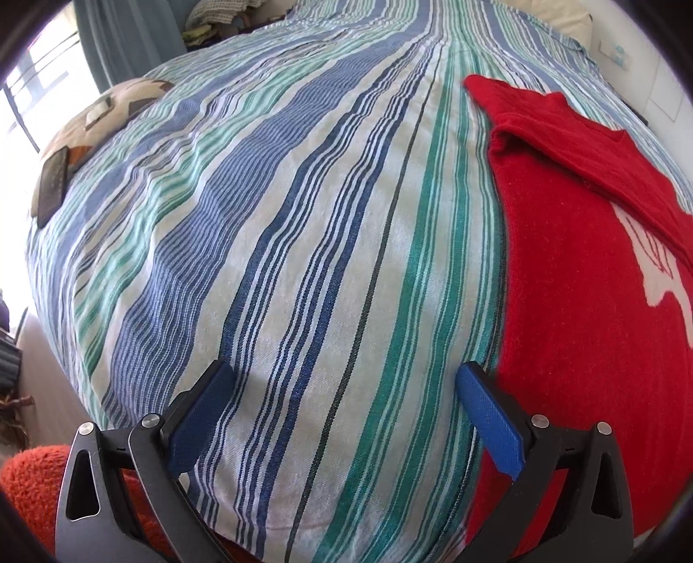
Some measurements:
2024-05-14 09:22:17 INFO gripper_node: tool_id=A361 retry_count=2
- Now find how far the spot at pixel column 474, row 406 is from the striped bedspread seen at column 303, row 238. Tell me briefly.
- Estimated: 112 millimetres.
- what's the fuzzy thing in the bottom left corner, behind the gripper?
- a fluffy orange-red fabric
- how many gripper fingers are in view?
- There are two gripper fingers in view.
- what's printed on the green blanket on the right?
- The blanket on the right is red, not green, and it has a pale cream pattern on it.
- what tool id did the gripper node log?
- The logged tool id is A361.
- Need depth of the spot at pixel column 164, row 255 from the camera. Tell me briefly.
- Roughly 142 millimetres from the viewpoint.
